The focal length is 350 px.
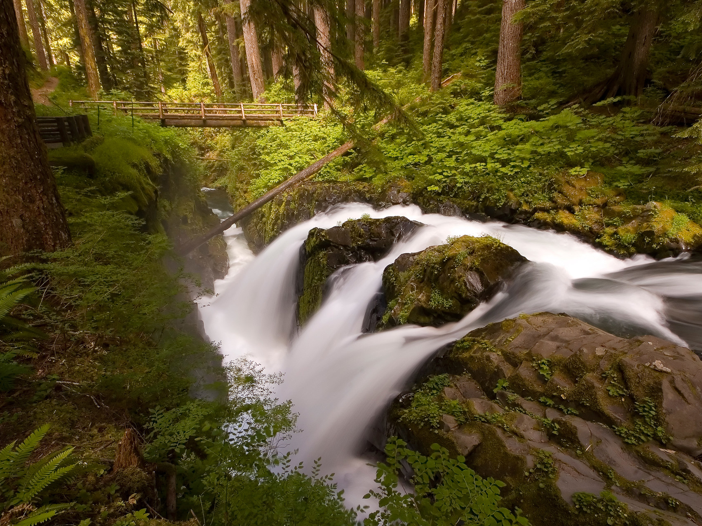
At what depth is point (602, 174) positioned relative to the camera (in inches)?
307

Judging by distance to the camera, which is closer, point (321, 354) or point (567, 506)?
point (567, 506)

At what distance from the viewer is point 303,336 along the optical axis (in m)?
7.65

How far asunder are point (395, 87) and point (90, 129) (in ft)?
35.2

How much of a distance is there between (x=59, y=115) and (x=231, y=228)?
6.70 m

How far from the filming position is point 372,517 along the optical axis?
2.42 meters

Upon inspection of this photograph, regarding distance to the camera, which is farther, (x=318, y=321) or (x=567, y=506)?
(x=318, y=321)

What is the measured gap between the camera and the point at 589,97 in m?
9.69

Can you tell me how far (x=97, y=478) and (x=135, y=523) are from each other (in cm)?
51

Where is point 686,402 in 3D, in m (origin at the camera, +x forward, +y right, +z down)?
(3.18, 3.07, 1.28)

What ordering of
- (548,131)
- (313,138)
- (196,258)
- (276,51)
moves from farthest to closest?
(313,138)
(196,258)
(548,131)
(276,51)

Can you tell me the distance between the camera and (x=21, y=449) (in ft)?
5.77

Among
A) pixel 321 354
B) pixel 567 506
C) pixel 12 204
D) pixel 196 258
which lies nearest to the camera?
pixel 567 506

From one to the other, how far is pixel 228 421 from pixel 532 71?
1415 cm

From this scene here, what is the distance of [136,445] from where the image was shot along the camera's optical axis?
2393 millimetres

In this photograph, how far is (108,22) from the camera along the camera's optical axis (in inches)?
732

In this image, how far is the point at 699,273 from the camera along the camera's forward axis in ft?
18.8

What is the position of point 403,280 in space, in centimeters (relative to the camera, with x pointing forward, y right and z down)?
(618, 94, 32)

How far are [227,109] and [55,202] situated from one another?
12062 millimetres

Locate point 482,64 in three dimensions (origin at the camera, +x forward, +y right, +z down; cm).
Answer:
(1346, 509, -770)

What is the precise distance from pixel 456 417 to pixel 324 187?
8.79 meters

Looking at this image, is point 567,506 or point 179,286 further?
point 179,286

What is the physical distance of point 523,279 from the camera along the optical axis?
5916mm
